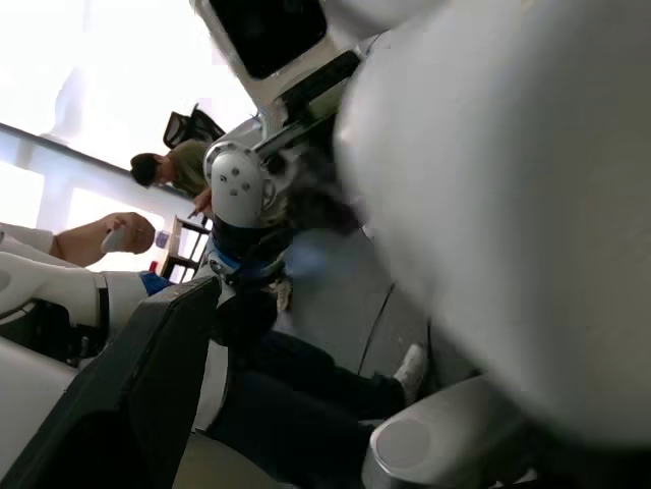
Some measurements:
How far does the heater at (508, 205) lie from the point of view of this shot?
a. 29.3 centimeters b. 8.9 centimeters c. 16.1 centimeters

b

distance camera the spot at (612, 174)
a. 24.0 centimeters b. 41.2 centimeters c. 14.0 centimeters d. 8.2 centimeters

d

What's the length of the vector from the spot at (518, 173) to the spot at (518, 163)?

0.2 centimeters

Measure how far the spot at (451, 80) and the heater at (508, 205) are from each other.
a. 3.1 centimeters b. 2.1 centimeters

a

the depth at the spot at (482, 266)?
a. 9.8 centimeters b. 16.1 centimeters

a

